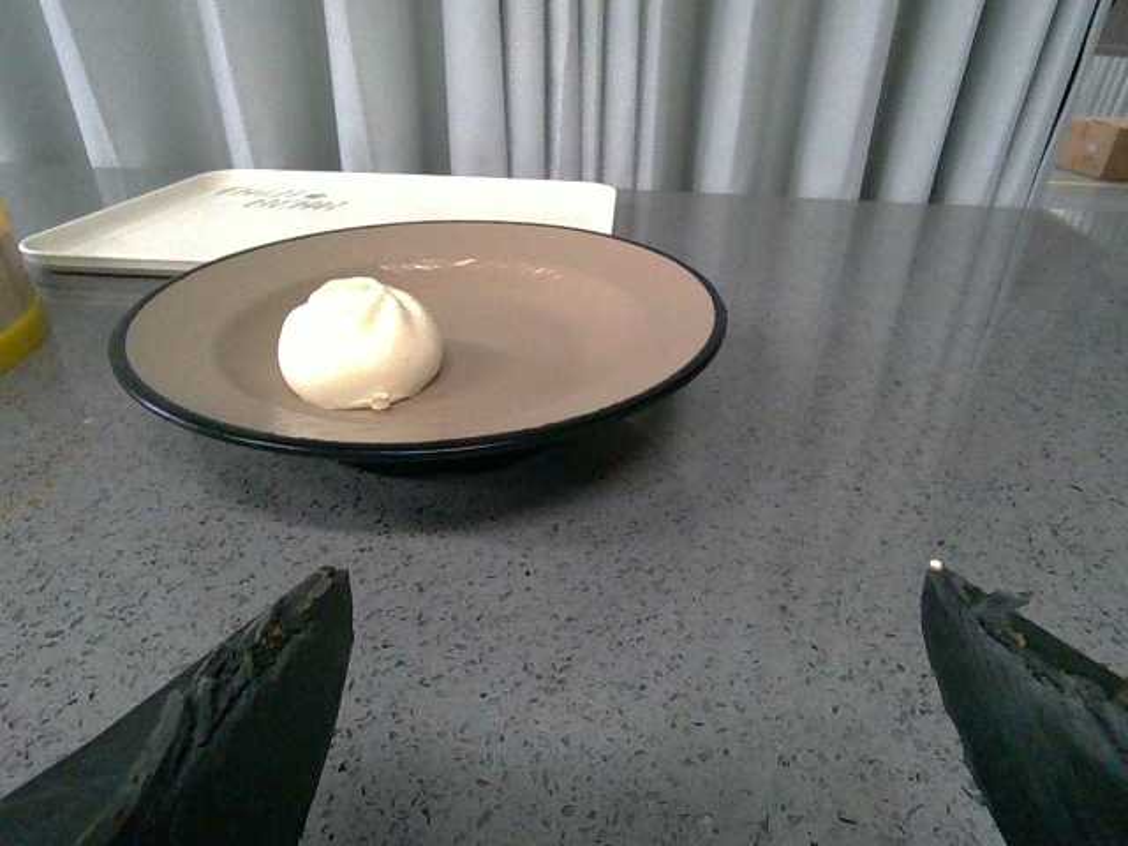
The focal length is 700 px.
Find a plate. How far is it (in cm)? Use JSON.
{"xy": [564, 309], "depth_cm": 31.8}
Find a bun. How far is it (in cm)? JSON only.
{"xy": [360, 342], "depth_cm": 23.1}
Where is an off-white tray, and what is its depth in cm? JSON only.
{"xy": [212, 221], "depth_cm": 55.8}
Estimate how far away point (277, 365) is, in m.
0.269
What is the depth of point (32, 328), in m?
0.345
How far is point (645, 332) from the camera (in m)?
0.270
